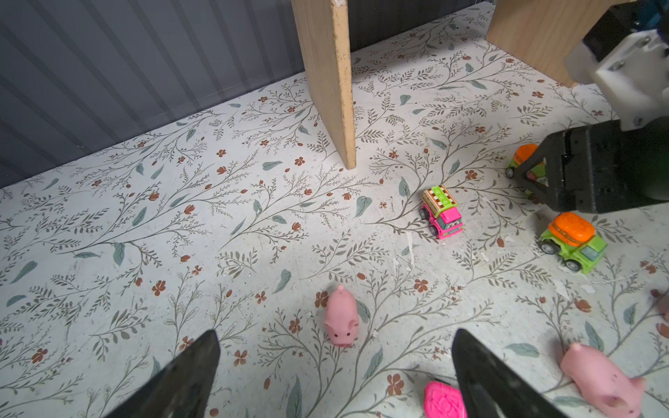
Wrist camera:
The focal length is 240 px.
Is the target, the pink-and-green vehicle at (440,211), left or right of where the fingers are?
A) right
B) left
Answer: A)
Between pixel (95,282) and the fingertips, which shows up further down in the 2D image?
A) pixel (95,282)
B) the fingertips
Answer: B)
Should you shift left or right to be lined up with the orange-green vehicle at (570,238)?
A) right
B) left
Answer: A)
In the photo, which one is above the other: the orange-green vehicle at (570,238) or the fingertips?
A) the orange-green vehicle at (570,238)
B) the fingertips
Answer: A)
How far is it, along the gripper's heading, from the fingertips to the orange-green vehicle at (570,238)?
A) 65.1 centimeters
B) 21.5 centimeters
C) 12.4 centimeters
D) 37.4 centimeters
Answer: C)
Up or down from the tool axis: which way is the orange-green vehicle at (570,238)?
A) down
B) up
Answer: A)
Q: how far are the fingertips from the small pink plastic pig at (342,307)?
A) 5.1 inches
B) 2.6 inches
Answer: A)
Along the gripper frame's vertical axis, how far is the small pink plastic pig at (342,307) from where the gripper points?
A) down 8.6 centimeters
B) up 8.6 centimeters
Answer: A)
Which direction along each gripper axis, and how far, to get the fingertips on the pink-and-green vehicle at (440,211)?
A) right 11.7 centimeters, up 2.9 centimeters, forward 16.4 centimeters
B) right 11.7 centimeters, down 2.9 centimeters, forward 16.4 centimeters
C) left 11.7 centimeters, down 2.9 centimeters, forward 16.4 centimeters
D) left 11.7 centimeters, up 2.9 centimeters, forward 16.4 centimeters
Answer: B)
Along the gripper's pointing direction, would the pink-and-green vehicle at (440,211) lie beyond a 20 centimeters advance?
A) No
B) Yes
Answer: A)
